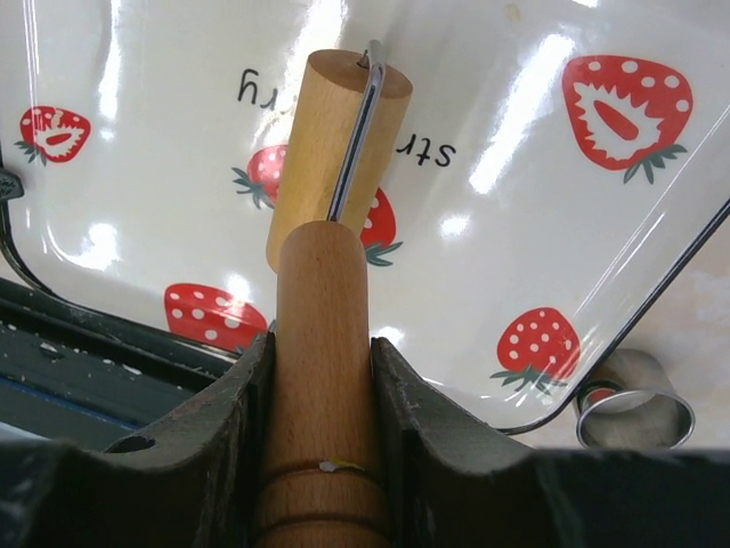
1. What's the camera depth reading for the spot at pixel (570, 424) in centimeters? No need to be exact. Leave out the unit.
33
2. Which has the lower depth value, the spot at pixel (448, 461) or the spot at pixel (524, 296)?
spot at pixel (448, 461)
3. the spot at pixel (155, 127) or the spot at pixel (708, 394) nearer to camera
spot at pixel (155, 127)
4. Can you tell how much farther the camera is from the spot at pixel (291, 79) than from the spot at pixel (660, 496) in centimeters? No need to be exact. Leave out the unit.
19
